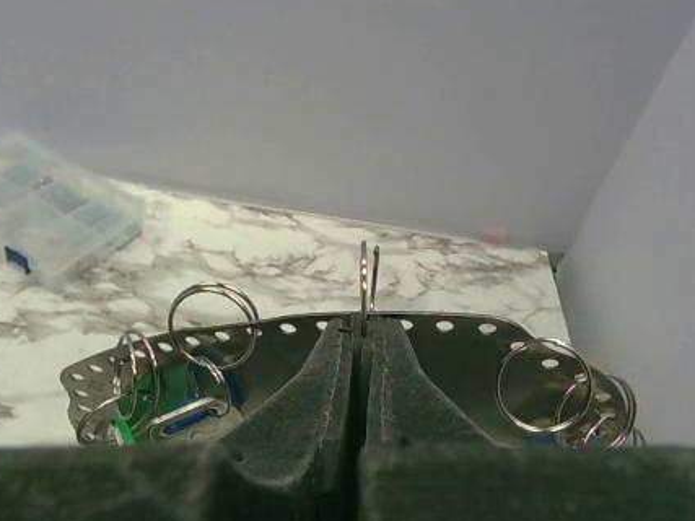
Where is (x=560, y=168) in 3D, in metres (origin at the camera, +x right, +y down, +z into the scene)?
(0.265, -0.114, 0.772)

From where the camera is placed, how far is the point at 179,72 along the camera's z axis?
712mm

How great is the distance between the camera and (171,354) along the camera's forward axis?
6.92 inches

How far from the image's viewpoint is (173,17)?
2.194 ft

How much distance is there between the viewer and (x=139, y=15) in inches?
26.36

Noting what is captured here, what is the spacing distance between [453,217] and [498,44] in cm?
24.4

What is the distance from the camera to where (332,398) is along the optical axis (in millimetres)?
94

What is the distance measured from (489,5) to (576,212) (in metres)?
0.311

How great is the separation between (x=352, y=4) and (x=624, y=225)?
1.293 feet

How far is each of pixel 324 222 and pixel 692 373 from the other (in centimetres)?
45.7

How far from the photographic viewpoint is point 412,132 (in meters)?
0.750

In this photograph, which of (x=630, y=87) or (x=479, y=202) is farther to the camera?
(x=479, y=202)

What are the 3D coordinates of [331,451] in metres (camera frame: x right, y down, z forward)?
(-0.002, 0.022, 0.074)

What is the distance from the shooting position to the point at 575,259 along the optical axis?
83.6 centimetres

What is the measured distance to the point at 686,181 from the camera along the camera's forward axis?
2.009 ft

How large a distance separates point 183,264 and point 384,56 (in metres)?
0.320

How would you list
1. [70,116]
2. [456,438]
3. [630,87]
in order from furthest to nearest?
[70,116] → [630,87] → [456,438]

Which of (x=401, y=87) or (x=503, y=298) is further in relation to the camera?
(x=503, y=298)

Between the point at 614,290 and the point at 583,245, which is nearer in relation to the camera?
the point at 614,290

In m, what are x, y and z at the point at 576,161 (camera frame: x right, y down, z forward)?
(0.283, -0.121, 0.765)

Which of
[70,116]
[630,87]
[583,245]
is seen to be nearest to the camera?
[630,87]

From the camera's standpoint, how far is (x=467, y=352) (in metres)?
0.160

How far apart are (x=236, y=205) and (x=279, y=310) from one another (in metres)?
0.177
